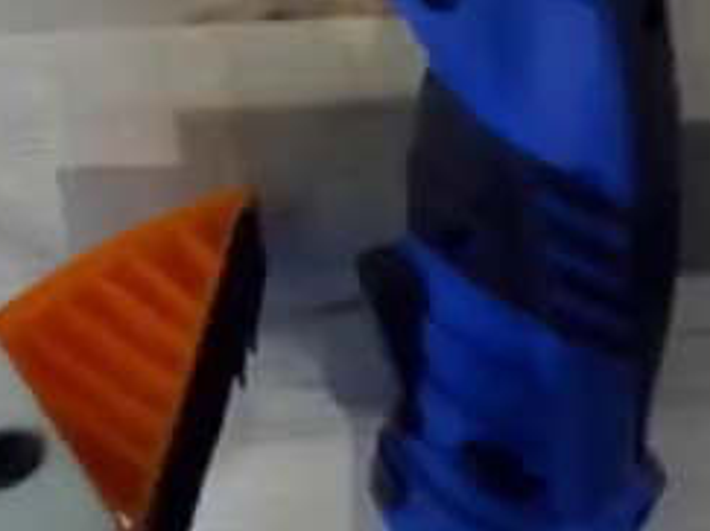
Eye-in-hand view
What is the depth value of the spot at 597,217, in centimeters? 16.4 cm.
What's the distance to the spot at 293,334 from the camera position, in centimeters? 21.9 cm.
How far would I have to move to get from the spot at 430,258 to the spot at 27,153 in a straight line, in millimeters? 75 mm.
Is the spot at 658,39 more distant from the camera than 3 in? Yes.
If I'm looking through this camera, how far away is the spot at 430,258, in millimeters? 191 mm.
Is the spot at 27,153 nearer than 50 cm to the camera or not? Yes.
